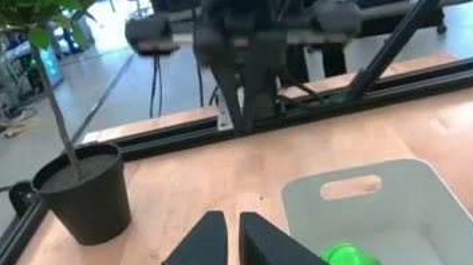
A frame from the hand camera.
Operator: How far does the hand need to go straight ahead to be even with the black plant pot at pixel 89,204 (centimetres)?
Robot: It's 37.4 centimetres.
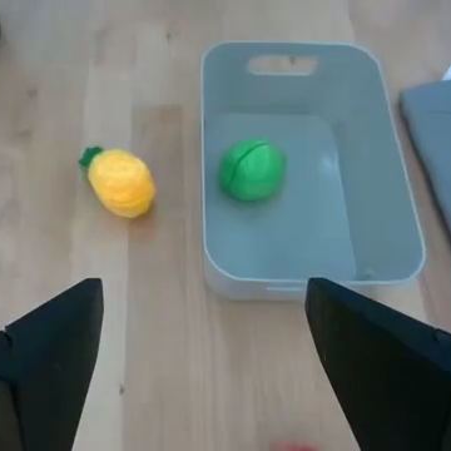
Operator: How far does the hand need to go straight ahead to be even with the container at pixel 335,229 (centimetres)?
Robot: It's 22.4 centimetres.
